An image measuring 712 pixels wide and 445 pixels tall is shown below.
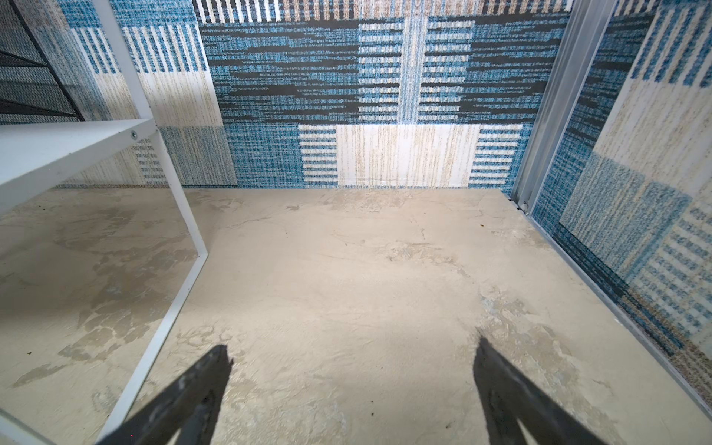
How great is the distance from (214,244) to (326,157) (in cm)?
24.4

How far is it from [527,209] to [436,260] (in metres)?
0.275

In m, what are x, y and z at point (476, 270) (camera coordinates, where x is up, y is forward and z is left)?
(-0.058, 0.306, -0.152)

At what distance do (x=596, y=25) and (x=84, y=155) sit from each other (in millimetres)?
569

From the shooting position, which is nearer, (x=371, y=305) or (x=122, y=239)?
(x=371, y=305)

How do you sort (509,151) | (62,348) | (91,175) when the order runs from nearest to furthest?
(62,348)
(509,151)
(91,175)

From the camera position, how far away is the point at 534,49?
15.11 inches

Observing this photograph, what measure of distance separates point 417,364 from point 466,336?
57 mm

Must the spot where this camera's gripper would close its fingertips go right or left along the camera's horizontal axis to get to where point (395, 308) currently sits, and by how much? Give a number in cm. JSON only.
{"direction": "right", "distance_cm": 4.6}

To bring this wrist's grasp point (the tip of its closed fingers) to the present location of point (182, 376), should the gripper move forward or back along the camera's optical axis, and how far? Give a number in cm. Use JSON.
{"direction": "back", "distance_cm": 1.8}

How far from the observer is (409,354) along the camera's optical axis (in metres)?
0.222

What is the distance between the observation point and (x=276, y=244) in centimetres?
34.9

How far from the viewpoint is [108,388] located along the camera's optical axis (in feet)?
0.668

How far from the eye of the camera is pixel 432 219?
0.395 m

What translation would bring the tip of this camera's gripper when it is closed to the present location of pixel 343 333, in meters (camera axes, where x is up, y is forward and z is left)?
(-0.052, 0.146, 0.008)

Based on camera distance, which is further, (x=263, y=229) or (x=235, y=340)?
(x=263, y=229)

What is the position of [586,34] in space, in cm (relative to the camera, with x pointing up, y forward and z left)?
(23.7, 34.4, -32.2)

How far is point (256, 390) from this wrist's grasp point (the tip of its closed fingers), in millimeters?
152

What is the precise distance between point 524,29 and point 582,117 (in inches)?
5.90

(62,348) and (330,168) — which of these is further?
(330,168)

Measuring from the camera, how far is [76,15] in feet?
1.298

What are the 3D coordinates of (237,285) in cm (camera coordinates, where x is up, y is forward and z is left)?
(-7.2, 29.0, 13.3)

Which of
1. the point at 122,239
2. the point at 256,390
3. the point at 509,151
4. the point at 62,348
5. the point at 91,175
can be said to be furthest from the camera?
the point at 91,175

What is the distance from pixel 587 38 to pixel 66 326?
0.699 metres

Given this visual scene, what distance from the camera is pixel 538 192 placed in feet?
1.491

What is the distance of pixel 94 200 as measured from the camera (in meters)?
0.461

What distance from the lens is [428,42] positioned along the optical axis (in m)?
0.387
